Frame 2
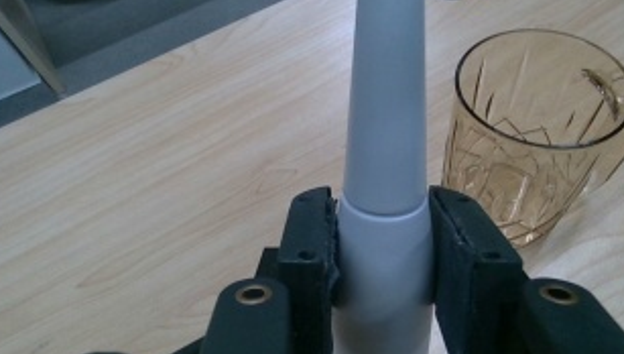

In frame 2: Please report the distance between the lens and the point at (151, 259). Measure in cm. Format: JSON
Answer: {"estimate_cm": 28.4}
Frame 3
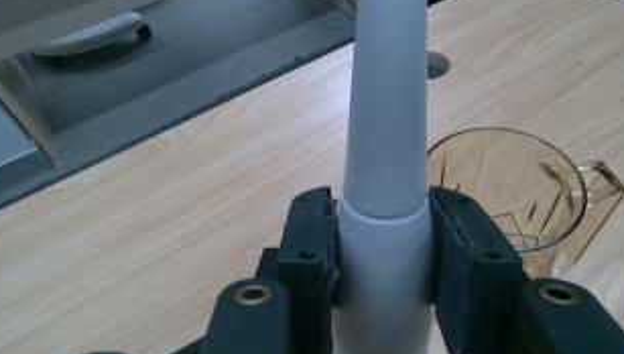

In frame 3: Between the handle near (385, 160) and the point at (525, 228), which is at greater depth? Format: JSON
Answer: {"estimate": "point at (525, 228)"}
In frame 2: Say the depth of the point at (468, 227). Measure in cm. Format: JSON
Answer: {"estimate_cm": 8.4}
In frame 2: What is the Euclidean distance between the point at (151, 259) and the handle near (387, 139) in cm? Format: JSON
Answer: {"estimate_cm": 24.0}
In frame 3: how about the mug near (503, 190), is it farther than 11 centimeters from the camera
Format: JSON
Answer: {"estimate": true}
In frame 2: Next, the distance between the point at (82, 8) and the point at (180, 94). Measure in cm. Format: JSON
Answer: {"estimate_cm": 153.4}
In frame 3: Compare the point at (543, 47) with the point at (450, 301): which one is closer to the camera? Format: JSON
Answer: {"estimate": "point at (450, 301)"}
